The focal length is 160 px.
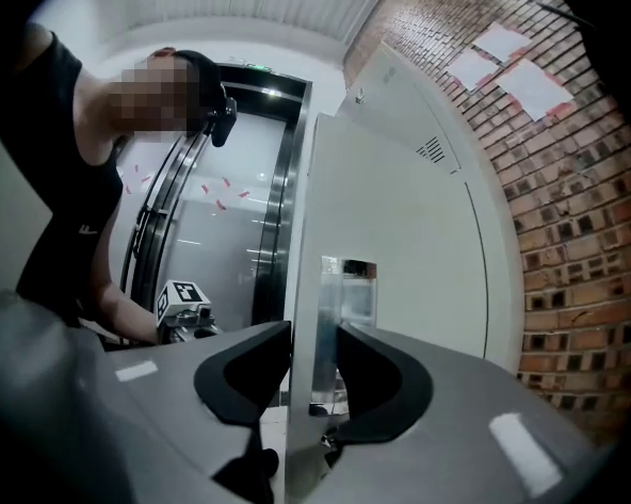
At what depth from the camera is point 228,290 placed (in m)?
1.031

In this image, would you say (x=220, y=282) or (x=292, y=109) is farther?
(x=292, y=109)

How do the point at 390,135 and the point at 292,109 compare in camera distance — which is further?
the point at 292,109

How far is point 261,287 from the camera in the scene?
3.545ft

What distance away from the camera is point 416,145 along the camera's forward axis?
29.9 centimetres

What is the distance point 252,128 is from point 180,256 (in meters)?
1.449

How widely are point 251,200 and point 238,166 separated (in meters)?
0.380

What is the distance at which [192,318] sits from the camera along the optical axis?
0.248 metres

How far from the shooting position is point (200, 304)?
278 mm

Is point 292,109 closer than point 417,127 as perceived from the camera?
No

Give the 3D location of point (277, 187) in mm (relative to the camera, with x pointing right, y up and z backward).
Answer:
(-325, 557, -1306)

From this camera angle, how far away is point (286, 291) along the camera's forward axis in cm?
98.1

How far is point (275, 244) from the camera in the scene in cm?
117.1

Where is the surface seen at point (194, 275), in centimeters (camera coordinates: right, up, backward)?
(-84.6, -16.5, -97.3)

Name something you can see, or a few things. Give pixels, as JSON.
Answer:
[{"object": "shiny handle plate", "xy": [343, 301]}, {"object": "brick wall", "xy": [575, 194]}]

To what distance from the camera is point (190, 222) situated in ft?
3.374

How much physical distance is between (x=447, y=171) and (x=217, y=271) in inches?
49.78

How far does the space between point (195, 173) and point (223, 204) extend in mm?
410
